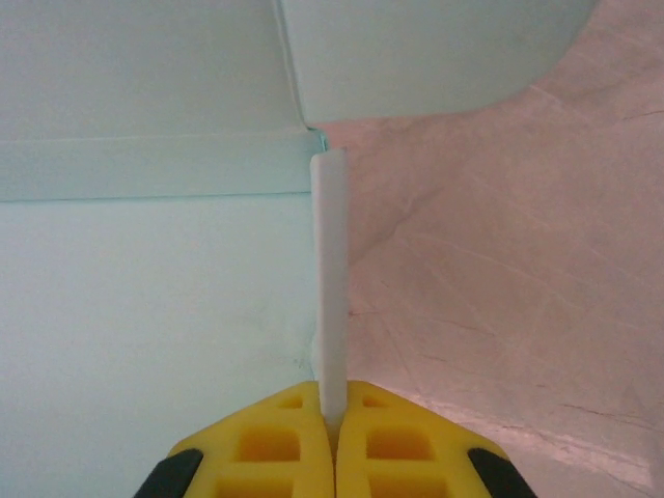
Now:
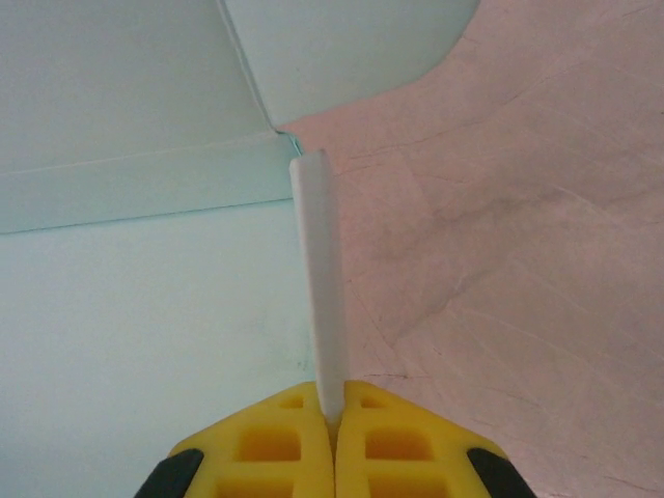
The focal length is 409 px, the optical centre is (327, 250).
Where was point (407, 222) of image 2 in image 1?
[349, 137]
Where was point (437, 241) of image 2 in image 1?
[384, 157]
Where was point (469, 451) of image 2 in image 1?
on the gripper
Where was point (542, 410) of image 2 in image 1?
[497, 340]
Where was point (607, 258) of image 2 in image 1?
[574, 164]
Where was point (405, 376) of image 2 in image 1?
[350, 313]
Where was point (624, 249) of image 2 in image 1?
[593, 152]
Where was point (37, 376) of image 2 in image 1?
out of view
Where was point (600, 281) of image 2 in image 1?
[565, 192]
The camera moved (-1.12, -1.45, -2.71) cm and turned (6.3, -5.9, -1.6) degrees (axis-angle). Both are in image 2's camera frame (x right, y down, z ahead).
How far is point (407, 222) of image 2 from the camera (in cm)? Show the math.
In image 1: (349, 137)
Lens distortion: small
With the camera's turn undone = (349, 137) rotated by (-6.3, 5.9, 1.6) degrees = (393, 184)
Parallax in y = 184 − 222 = -38 px
Pixels from centre = 184 − 250 = -66 px
Depth = (focal length × move down − pixels from centre × move ahead) ÷ parallax = (409 × (-1.45) − (-66) × (-2.71)) ÷ (-38) = (-593.05 − 178.86) ÷ (-38) = -771.91 ÷ (-38) = 20.3 cm
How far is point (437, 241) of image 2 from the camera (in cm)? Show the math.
In image 1: (384, 157)
Lens distortion: small
With the camera's turn undone = (384, 157) rotated by (-6.3, 5.9, 1.6) degrees = (428, 204)
Parallax in y = 204 − 241 = -37 px
Pixels from centre = 204 − 250 = -46 px
Depth = (focal length × move down − pixels from centre × move ahead) ÷ parallax = (409 × (-1.45) − (-46) × (-2.71)) ÷ (-37) = (-593.05 − 124.66) ÷ (-37) = -717.71 ÷ (-37) = 19.4 cm
